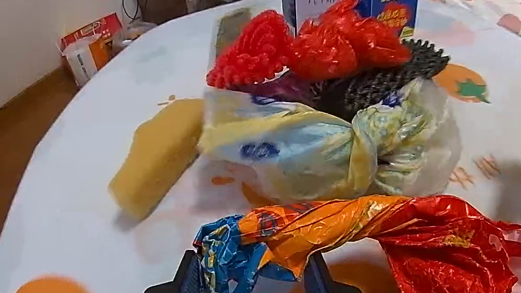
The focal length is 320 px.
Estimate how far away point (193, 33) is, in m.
0.320
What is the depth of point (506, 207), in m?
0.153
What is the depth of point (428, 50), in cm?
21.5
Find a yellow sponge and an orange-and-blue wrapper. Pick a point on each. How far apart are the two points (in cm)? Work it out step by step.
Yellow sponge: pixel (162, 150), depth ≈ 17.8 cm
Orange-and-blue wrapper: pixel (459, 266), depth ≈ 9.9 cm
Difference in the image plane ≈ 13.7 cm
Depth difference = 17.8 - 9.9 = 7.9 cm
Total distance = √(difference in the image plane² + depth difference²) = √(13.7² + 7.9²) = 15.8 cm
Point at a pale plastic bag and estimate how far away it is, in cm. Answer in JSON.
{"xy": [401, 145], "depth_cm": 14.4}
